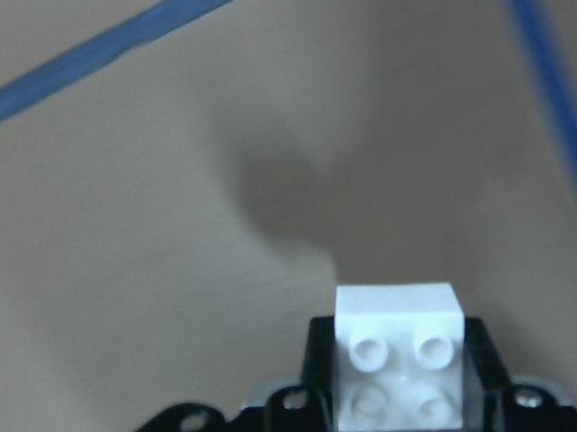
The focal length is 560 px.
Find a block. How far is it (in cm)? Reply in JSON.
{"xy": [399, 333], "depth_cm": 14.1}
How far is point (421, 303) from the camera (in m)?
0.146
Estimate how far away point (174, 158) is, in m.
0.195
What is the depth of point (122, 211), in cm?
19.8
